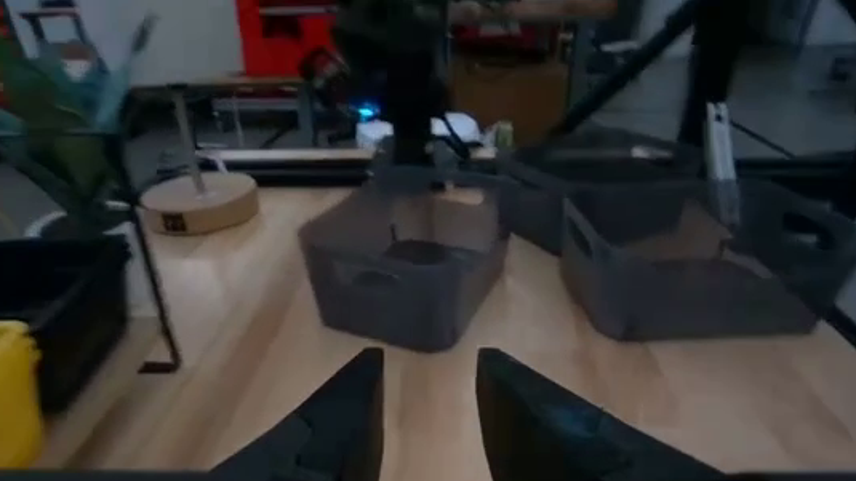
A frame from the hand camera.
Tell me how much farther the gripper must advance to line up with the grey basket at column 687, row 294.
about 26.6 cm
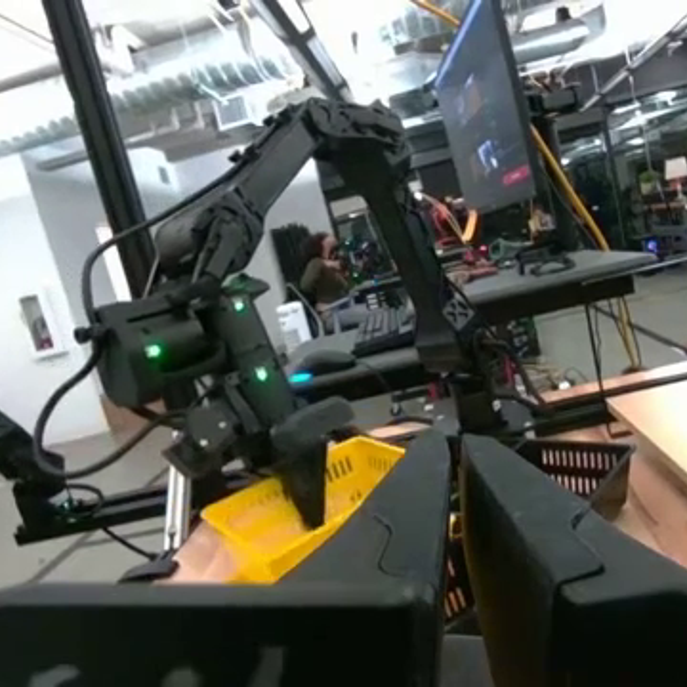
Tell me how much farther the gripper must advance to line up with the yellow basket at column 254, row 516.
about 33.5 cm
